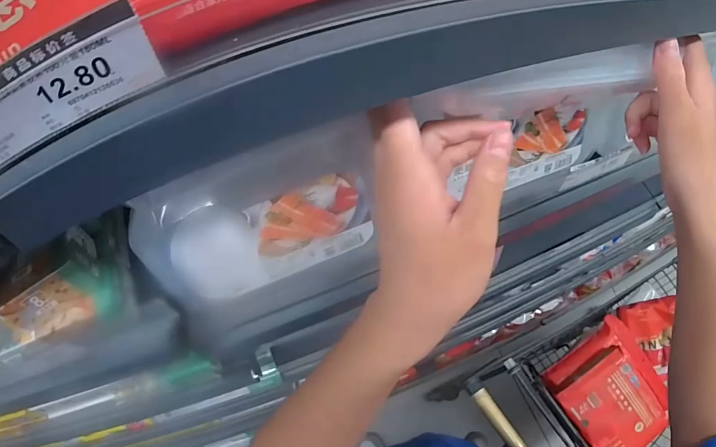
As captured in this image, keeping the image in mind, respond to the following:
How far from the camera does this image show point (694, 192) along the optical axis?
0.742 feet

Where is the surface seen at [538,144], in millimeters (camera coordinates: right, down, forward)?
(159, -71, 355)

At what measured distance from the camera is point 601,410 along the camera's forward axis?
87.4 cm

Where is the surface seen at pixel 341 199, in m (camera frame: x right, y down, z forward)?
(-0.013, -0.018, 0.325)

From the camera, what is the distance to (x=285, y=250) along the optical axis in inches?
13.52

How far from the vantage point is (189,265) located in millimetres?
326

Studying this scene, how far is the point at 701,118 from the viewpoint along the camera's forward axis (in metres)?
0.211

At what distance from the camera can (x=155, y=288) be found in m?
0.362

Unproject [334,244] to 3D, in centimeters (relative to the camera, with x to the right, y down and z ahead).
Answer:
(-2.0, 1.8, 36.0)

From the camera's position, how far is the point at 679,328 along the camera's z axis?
28.5 centimetres

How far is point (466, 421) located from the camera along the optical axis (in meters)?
1.469

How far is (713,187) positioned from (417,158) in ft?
0.703

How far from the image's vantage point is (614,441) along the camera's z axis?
0.838 metres
